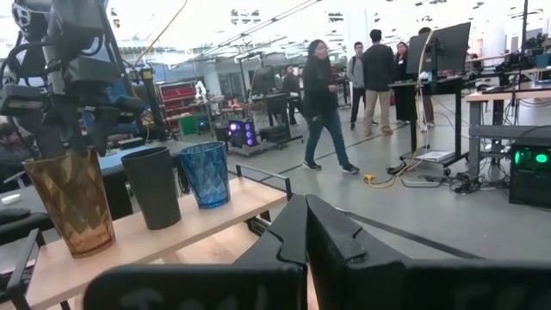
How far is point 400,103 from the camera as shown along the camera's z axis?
11.963 feet

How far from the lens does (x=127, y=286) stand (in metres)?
0.035

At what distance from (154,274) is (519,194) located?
9.689 ft

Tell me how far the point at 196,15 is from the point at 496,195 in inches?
200.29

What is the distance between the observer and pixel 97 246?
43.7cm

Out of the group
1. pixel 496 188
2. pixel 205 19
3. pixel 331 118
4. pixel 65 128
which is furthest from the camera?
pixel 205 19

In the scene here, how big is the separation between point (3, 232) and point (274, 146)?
4.604 meters

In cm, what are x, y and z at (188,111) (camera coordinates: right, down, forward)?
(-162.2, -83.1, 514.3)

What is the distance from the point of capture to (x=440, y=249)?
6.101 feet

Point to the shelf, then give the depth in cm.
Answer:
(173,232), 45.9 cm

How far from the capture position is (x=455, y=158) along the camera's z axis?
123.83 inches

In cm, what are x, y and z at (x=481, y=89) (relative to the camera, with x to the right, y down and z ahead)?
(186.5, -60.4, 250.6)

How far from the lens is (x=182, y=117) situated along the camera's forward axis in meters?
5.033

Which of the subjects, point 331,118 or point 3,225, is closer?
point 3,225

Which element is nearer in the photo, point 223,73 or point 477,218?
point 477,218

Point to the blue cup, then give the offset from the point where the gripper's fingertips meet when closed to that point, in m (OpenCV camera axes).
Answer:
(205, 173), offset (-0.142, 0.013, 0.409)

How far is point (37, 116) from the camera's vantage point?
421 mm

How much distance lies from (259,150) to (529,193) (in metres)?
3.805

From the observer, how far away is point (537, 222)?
6.406ft
